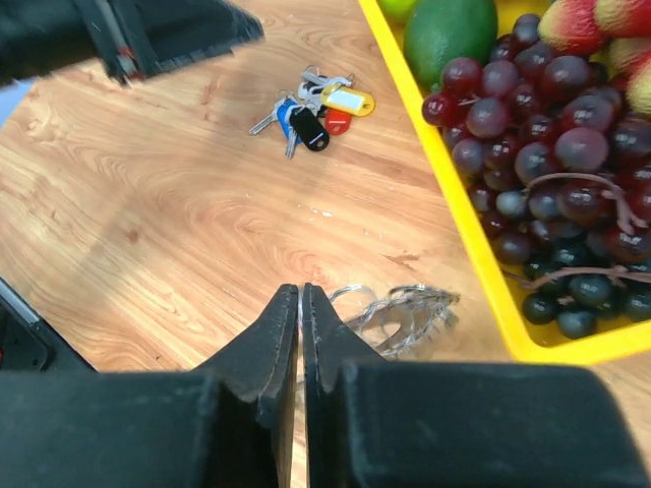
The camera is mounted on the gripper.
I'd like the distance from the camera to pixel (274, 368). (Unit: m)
0.077 meters.
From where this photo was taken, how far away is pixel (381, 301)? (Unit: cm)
30.4 centimeters.
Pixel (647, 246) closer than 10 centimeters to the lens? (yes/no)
No.
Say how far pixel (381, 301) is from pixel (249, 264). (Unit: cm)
11.5 centimeters.
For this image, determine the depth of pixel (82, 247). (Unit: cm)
43.0 centimeters.
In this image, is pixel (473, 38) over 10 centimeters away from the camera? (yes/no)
Yes.
